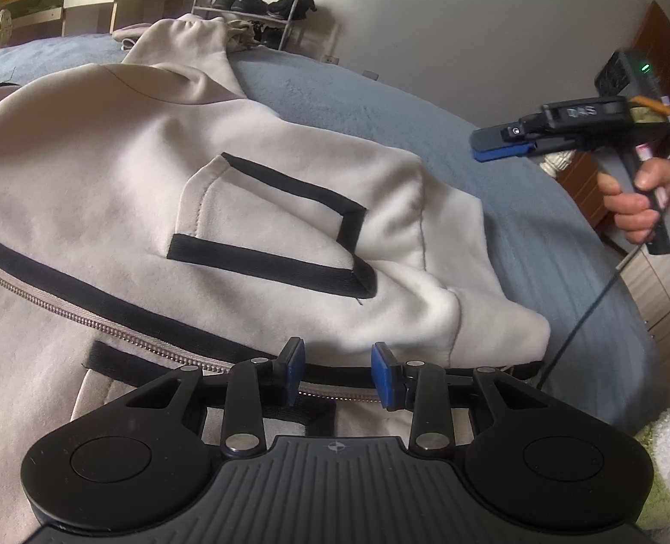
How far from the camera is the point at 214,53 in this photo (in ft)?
1.177

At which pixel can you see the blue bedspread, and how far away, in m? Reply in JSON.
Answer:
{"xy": [530, 206], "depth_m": 0.392}

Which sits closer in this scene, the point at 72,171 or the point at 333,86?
the point at 72,171

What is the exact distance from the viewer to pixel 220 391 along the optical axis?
0.088 m

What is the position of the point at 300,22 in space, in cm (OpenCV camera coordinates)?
(-15.4, -108.0, 106.6)

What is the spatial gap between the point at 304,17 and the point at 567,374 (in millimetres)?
1385

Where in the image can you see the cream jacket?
[207, 197]

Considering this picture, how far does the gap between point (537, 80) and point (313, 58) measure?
1.168 meters

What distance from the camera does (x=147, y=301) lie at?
13.1 cm

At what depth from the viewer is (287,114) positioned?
318 millimetres

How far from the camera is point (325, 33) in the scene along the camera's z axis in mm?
1122

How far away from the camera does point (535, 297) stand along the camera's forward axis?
27.2 cm

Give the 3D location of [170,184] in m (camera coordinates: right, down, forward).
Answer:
(-0.103, -0.055, 0.176)

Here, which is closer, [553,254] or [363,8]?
[553,254]

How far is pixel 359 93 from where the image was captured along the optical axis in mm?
435

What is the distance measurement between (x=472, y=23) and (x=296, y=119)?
4.565 ft

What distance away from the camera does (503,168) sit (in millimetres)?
444

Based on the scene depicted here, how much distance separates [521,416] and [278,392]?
0.236 ft

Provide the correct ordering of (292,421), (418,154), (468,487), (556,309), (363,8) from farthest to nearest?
(363,8) > (418,154) > (556,309) > (292,421) > (468,487)
